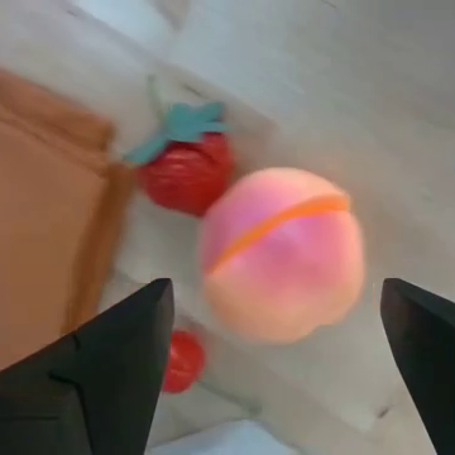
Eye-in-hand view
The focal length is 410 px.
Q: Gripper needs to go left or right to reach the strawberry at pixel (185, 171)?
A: left
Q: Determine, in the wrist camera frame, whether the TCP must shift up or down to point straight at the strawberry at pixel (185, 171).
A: up
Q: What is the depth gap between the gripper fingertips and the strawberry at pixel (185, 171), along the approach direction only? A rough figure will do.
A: approx. 3 cm
